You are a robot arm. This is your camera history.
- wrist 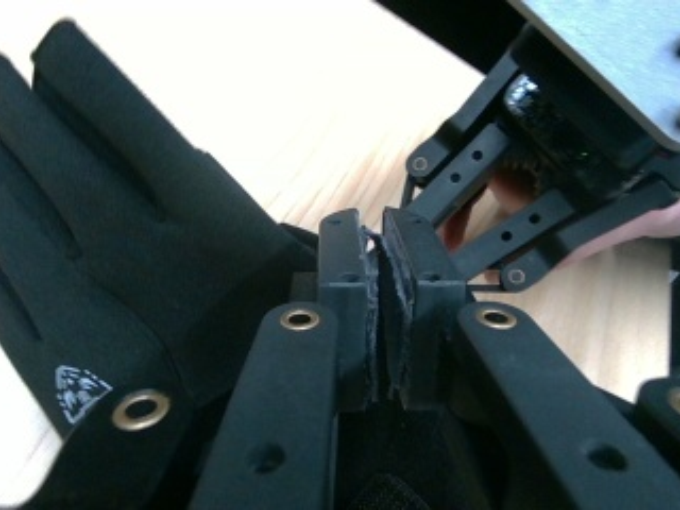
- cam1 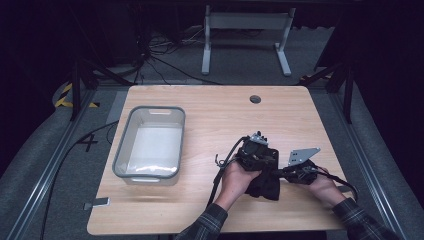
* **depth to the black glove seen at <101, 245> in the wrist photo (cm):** 17
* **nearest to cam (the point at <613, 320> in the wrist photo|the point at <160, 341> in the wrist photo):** point at <160, 341> in the wrist photo
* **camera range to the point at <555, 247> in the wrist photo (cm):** 14
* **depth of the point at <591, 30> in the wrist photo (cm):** 10
